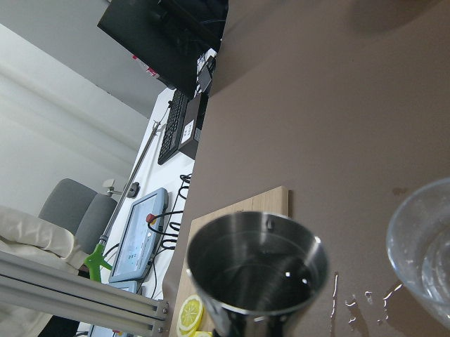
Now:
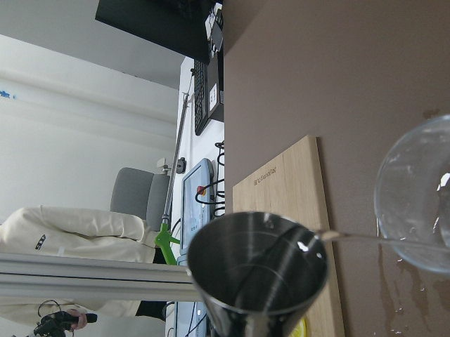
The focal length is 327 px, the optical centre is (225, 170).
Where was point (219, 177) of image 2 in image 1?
[176, 209]
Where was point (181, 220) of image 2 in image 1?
[119, 246]
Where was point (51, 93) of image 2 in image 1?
[13, 83]
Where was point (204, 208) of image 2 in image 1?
[149, 237]
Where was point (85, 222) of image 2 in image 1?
[9, 224]
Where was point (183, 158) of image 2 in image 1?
[137, 183]
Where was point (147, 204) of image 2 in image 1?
[80, 222]
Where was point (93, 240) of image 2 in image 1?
[12, 246]
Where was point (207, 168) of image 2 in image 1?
[163, 198]
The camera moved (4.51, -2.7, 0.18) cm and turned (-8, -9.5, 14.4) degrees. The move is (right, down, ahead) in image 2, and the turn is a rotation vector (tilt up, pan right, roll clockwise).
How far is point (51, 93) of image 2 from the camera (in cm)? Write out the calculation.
Match in image 1: (13, 83)
Lens distortion: small
Without the rotation = (13, 83) rotated by (8, 9.5, -14.4) degrees = (58, 90)
Shift in x = 58 - 51 = 7 px, too small to triangulate
Depth ≈ 238.1 cm
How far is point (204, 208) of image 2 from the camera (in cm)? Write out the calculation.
Match in image 1: (149, 237)
Lens distortion: small
Without the rotation = (149, 237) rotated by (8, 9.5, -14.4) degrees = (218, 199)
Shift in x = 218 - 204 = 14 px
Pixels from centre = 218 - 225 = -7 px
Depth = (focal length · move right - pixels from centre · move ahead) / shift = (327 · 4.51 - (-7) · 0.18) / 14 = (1474.77 - (-1.26)) / 14 = 1476.03 / 14 = 105.4 cm
